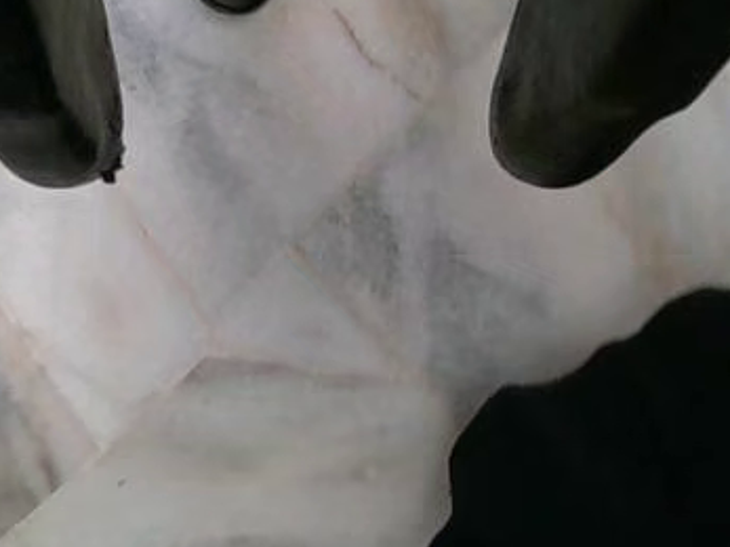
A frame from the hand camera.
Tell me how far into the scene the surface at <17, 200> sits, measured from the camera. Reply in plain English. The surface at <17, 200> appears at a camera distance of 0.607 m.
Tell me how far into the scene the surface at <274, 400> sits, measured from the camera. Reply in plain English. The surface at <274, 400> appears at a camera distance of 0.669 m.
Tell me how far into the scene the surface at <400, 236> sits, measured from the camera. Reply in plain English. The surface at <400, 236> appears at a camera distance of 0.672 m.
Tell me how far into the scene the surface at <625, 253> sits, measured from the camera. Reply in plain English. The surface at <625, 253> appears at a camera distance of 0.714 m.
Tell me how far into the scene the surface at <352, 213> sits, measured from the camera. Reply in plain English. The surface at <352, 213> appears at a camera distance of 0.661 m.
